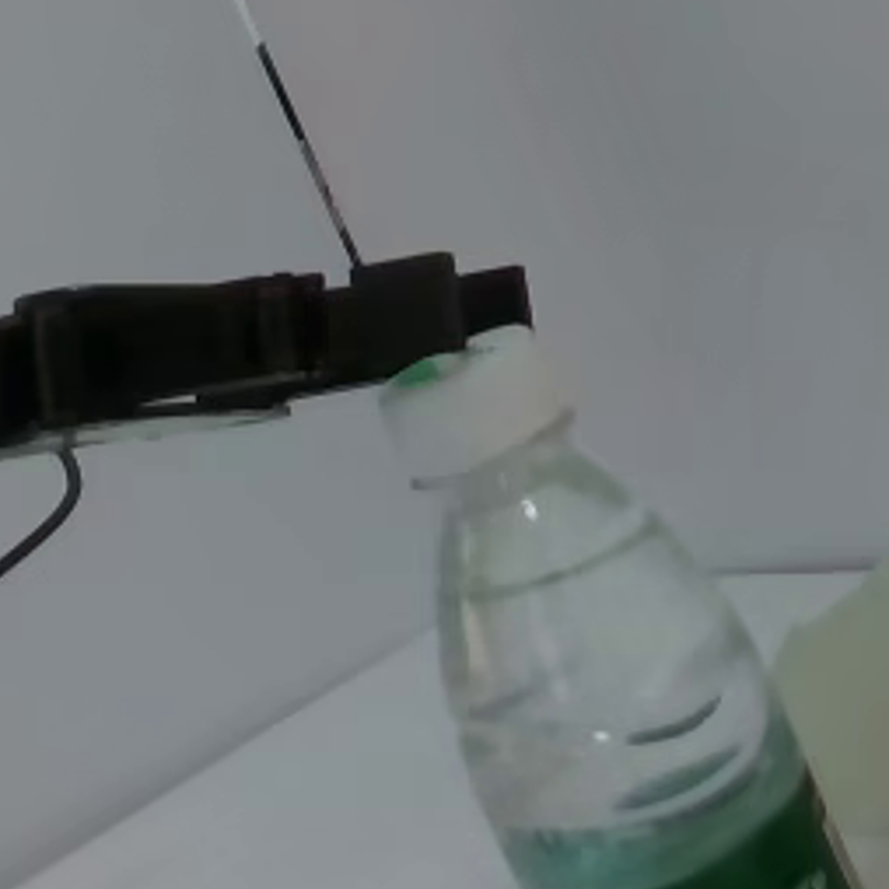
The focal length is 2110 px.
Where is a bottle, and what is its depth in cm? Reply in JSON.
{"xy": [628, 743], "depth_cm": 38.1}
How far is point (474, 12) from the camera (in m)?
0.852
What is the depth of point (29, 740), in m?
0.914
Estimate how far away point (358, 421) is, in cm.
99.2
